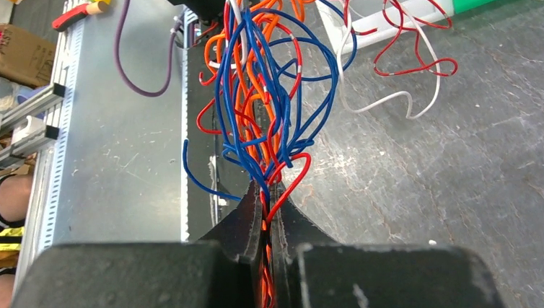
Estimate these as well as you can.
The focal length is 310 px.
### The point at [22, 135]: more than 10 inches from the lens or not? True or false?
true

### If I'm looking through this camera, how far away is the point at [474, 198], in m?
approximately 0.277 meters

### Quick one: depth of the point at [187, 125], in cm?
approximately 48.4 centimeters

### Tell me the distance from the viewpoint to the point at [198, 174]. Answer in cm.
approximately 44.4 centimeters

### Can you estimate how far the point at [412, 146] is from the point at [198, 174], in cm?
approximately 28.1 centimeters

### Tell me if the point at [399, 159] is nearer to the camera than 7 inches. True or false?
false

